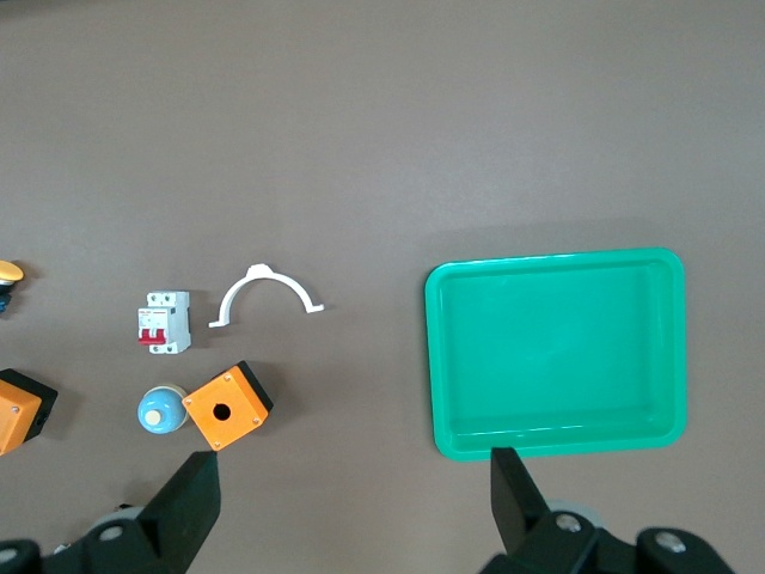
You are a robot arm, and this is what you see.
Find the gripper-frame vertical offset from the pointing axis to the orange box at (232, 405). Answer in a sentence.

The up/down offset of the orange box at (232, 405) from the tool axis, in the tool frame, is 5.1 inches down.

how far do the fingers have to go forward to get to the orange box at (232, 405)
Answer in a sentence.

Along the tool axis, the orange box at (232, 405) sits beyond the tool tip by 15.3 inches.

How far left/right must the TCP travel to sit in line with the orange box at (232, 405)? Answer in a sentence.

Compared with the fingertips, the orange box at (232, 405) sits off to the side by 6.8 inches to the left.

